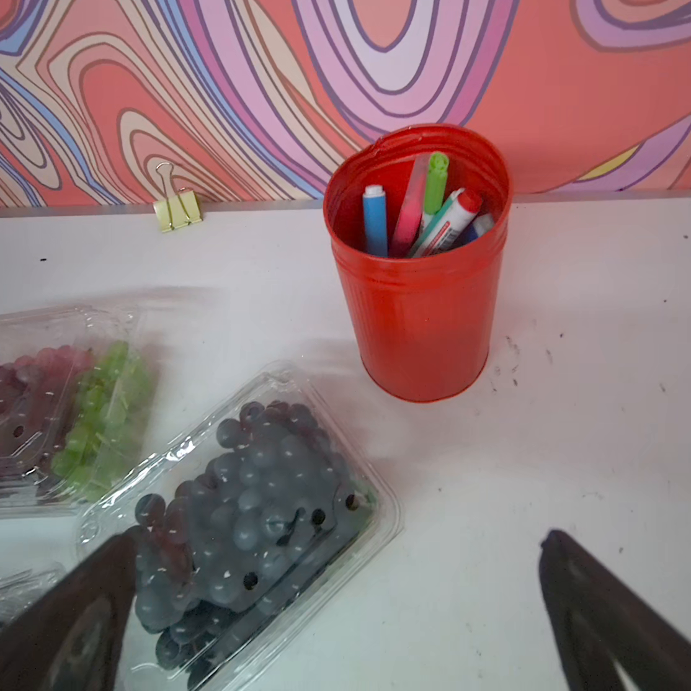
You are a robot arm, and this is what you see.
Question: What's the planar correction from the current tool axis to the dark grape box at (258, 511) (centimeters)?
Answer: left 4.9, then down 11.7

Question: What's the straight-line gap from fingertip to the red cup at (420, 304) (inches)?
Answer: 6.4

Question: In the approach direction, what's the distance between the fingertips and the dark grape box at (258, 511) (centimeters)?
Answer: 11.0

